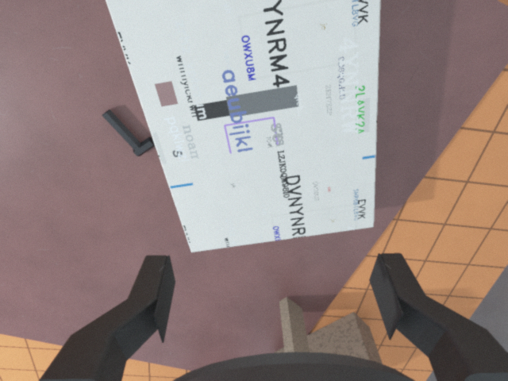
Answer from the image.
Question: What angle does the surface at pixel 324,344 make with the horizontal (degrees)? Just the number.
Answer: 90

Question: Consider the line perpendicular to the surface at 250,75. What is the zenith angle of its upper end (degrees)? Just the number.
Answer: 0

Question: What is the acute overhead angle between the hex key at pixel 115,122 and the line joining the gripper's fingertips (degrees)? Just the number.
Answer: 56

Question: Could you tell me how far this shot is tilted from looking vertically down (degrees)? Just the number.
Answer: 32

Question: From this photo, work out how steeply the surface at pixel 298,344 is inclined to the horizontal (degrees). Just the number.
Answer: 90

